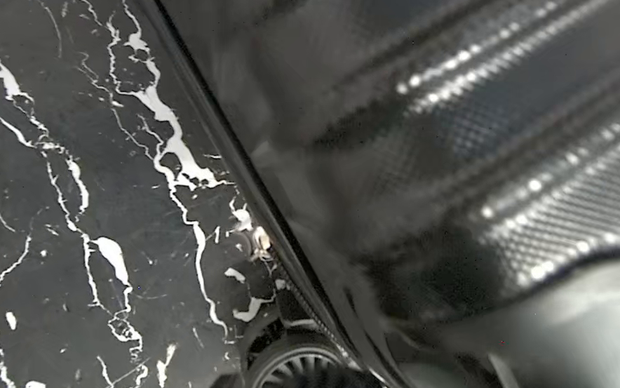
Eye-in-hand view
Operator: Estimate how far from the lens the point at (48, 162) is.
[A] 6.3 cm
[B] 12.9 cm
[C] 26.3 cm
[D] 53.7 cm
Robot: C
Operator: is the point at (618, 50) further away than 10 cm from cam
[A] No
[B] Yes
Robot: A
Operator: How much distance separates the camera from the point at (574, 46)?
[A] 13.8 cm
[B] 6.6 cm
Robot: B
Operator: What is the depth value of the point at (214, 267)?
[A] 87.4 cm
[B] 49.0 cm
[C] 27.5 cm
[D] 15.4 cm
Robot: C
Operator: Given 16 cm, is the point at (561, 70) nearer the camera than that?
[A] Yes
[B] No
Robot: A
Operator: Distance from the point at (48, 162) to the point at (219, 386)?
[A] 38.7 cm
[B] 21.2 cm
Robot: B
